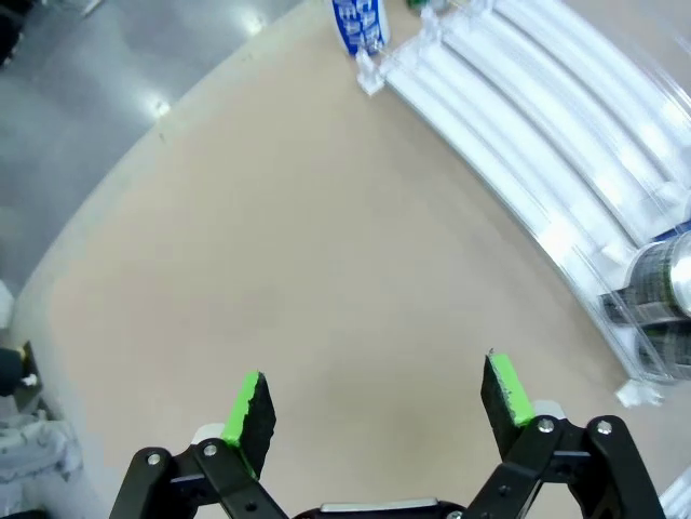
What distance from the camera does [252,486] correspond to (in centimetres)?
8.9

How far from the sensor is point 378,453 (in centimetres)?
29.8

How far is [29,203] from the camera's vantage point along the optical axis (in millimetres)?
1747

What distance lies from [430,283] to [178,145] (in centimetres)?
29.6

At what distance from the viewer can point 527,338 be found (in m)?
0.283

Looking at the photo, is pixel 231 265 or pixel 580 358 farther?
pixel 231 265

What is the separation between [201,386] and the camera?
341mm

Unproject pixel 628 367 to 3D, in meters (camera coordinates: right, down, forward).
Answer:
(0.234, 0.084, 0.254)

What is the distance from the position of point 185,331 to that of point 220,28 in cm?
177.8

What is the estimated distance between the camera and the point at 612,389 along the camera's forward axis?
25.9cm

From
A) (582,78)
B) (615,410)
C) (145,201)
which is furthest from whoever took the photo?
(145,201)

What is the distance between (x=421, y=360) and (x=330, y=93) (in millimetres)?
254

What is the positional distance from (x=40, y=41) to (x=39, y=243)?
6.424 feet

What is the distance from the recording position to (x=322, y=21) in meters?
0.364

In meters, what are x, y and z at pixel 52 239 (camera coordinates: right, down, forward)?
(-1.524, -0.129, 1.636)

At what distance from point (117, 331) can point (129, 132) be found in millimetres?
1613

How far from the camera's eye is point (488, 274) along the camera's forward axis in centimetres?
29.6

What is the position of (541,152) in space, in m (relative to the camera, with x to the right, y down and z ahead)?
(0.165, -0.093, 0.290)

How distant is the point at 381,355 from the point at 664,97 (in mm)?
378

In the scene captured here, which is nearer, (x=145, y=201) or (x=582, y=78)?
(x=582, y=78)

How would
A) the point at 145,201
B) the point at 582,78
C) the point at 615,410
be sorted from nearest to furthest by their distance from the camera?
the point at 615,410, the point at 582,78, the point at 145,201

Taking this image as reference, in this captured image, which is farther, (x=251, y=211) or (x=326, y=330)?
(x=251, y=211)

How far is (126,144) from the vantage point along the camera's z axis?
158.7 cm
